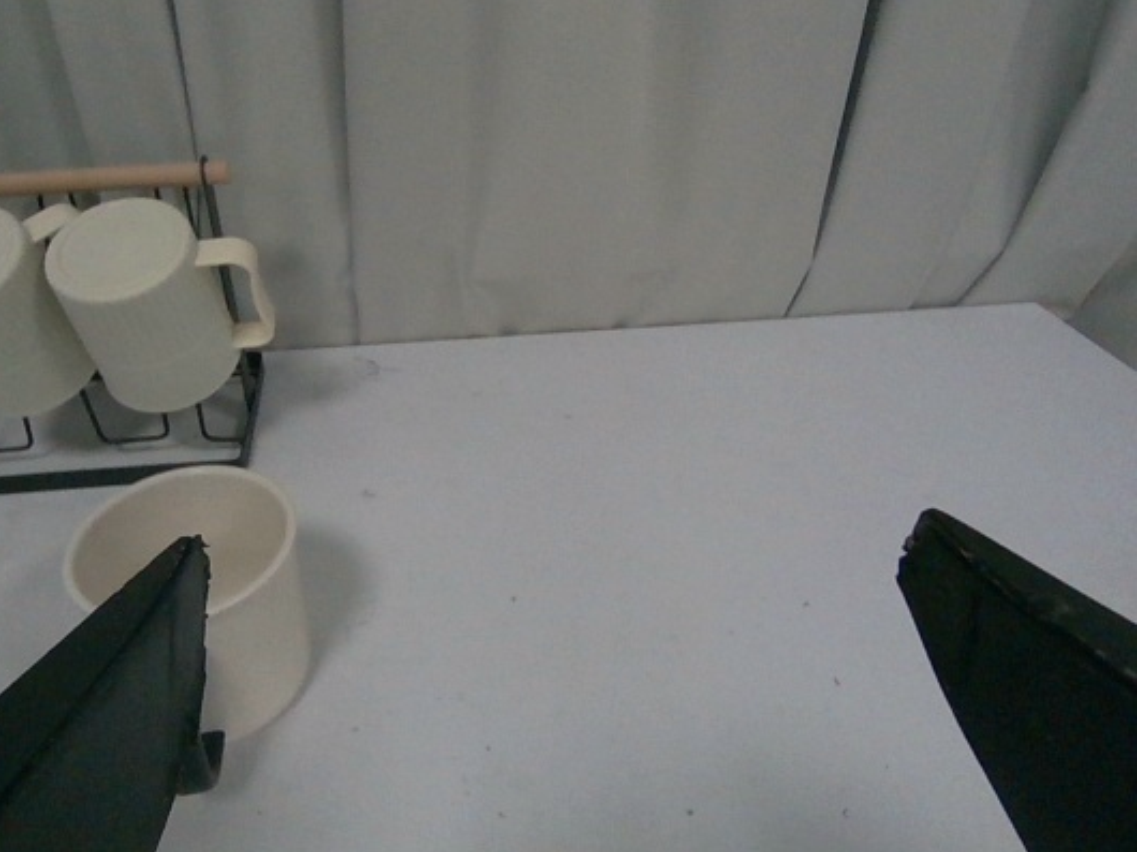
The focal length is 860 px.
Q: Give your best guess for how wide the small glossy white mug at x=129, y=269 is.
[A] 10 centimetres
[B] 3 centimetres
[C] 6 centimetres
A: [A] 10 centimetres
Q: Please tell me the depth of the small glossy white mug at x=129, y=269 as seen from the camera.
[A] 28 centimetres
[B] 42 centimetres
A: [B] 42 centimetres
